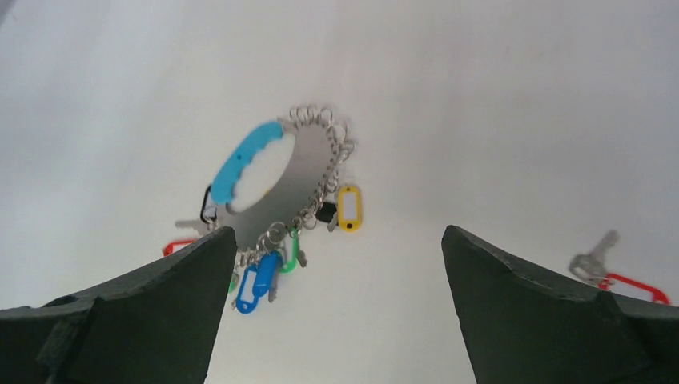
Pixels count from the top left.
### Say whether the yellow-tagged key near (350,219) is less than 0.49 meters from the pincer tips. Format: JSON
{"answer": true}

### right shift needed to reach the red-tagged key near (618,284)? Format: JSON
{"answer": true}

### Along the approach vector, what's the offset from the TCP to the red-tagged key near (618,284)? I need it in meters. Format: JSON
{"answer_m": 0.035}

